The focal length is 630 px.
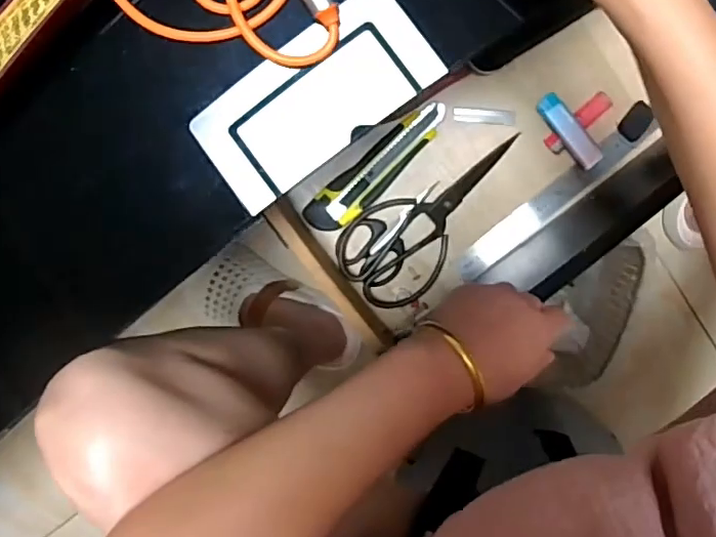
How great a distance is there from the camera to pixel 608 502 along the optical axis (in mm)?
258

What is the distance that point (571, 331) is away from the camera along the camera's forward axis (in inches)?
28.58

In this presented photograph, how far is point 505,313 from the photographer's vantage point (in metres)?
0.407

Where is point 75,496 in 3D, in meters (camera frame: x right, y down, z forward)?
(-0.162, 0.129, 0.312)

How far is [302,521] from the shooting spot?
0.306m

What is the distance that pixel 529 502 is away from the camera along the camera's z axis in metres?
0.282

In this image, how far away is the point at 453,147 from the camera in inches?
22.05

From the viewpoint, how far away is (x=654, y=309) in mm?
779

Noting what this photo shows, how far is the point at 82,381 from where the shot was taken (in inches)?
12.52

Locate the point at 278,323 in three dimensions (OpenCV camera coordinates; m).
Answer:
(-0.090, 0.061, 0.698)

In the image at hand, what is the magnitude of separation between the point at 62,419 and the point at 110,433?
3.0 cm

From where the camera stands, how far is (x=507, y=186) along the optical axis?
57.0 cm

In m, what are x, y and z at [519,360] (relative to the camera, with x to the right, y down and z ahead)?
(0.103, 0.061, 0.398)
